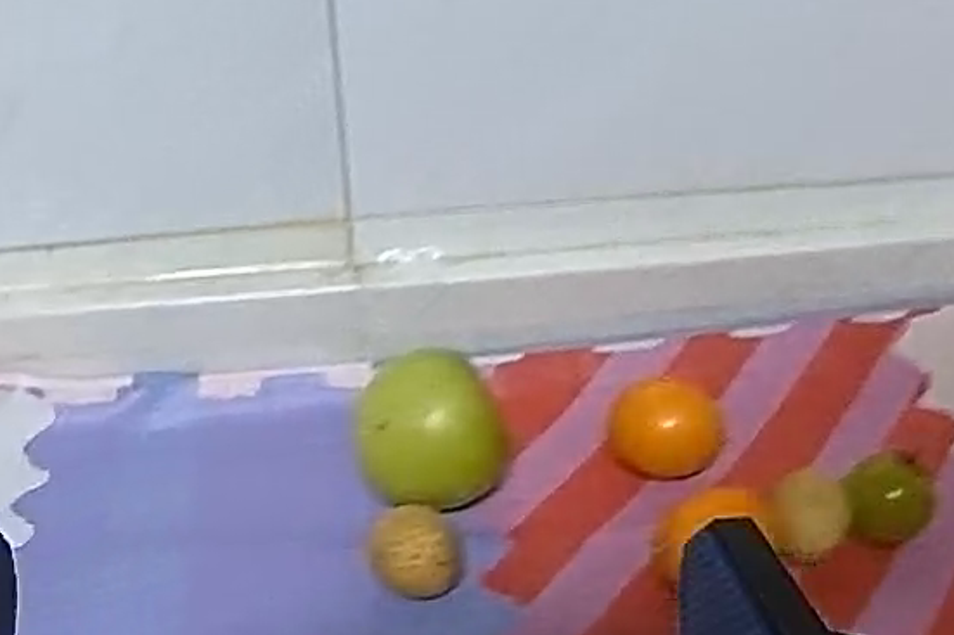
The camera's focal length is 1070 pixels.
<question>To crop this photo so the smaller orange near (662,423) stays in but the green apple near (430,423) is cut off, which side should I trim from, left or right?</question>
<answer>Left.</answer>
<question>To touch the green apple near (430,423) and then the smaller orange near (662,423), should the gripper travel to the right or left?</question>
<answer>Right.</answer>
